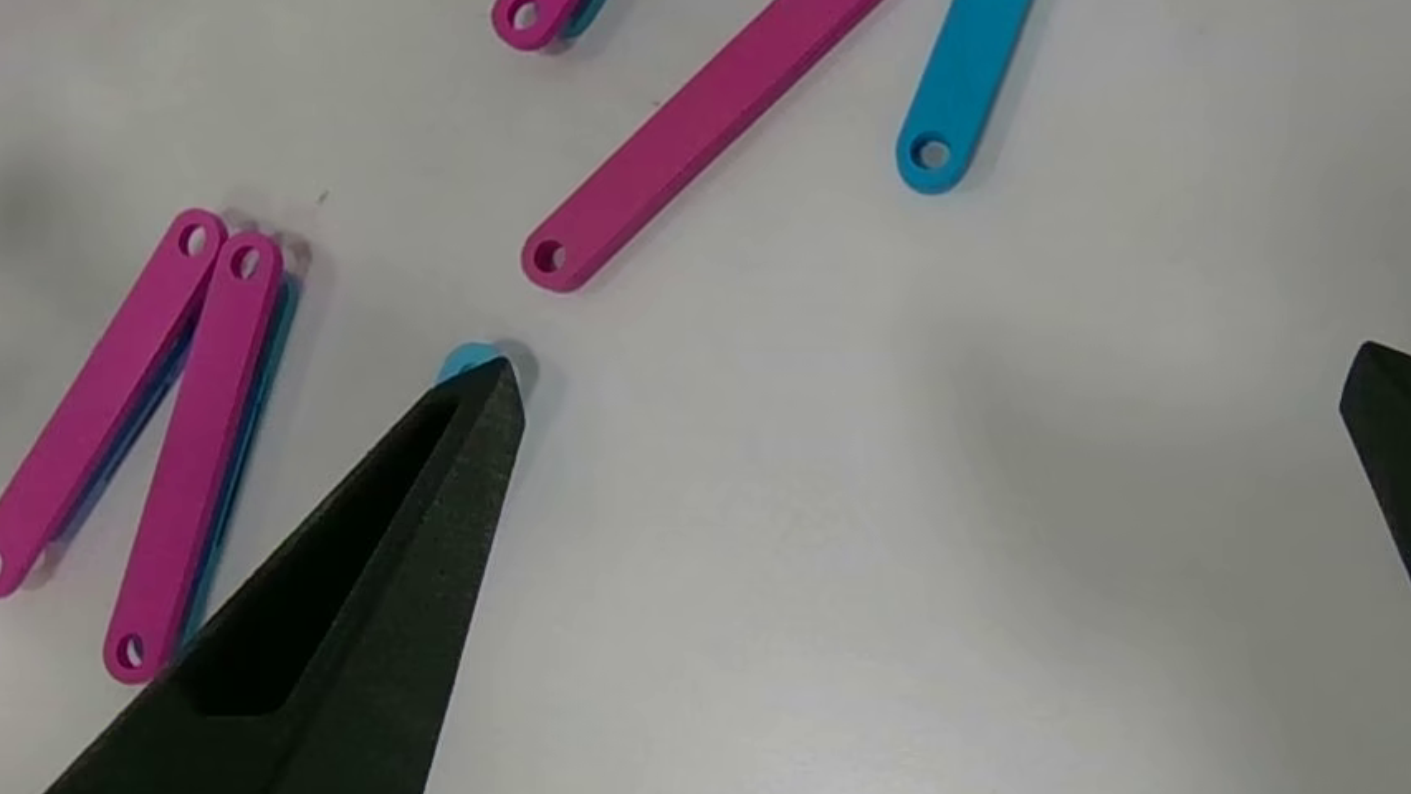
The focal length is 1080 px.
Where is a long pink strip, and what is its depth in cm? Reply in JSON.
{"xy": [220, 371], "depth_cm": 29.7}
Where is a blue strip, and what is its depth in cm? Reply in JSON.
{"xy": [970, 32], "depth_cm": 26.6}
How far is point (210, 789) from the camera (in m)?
0.072
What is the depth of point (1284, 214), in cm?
25.1
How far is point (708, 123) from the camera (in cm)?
27.8
